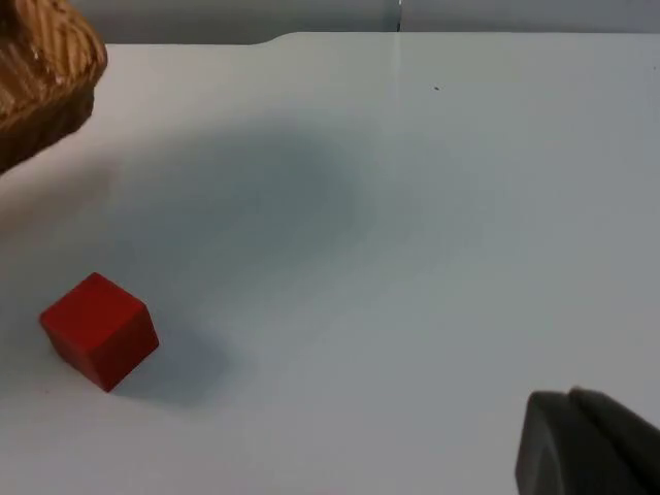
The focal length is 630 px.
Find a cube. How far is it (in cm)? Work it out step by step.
Location: (98, 328)
Edges: (67, 293), (136, 366)
Size in pixels = √((136 - 67)² + (366 - 293)²) = 100 px
Real size ≈ 6.8 cm
Distance = focal length × real size / size in pixels = 630 × 6.8 / 100 = 42.8 cm
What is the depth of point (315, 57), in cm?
71.8
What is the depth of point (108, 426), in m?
0.413
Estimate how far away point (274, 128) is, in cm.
62.9
